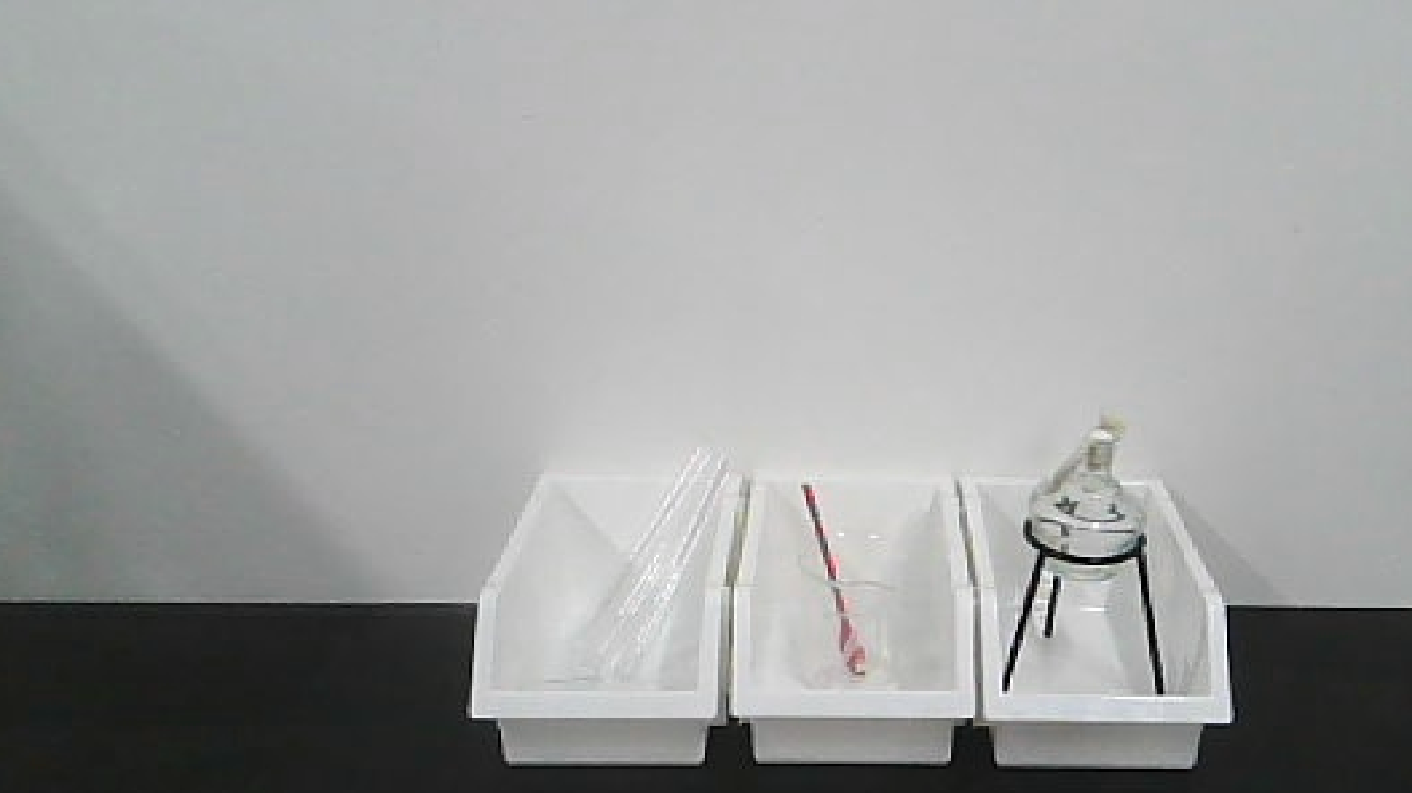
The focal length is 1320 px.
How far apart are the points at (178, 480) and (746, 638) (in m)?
0.496
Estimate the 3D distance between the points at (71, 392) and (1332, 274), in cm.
93.4
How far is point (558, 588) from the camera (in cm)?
102.7
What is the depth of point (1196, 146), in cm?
90.9
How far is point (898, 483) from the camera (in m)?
1.008
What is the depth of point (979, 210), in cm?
92.6
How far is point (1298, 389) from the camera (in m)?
0.982
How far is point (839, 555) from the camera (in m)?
1.013
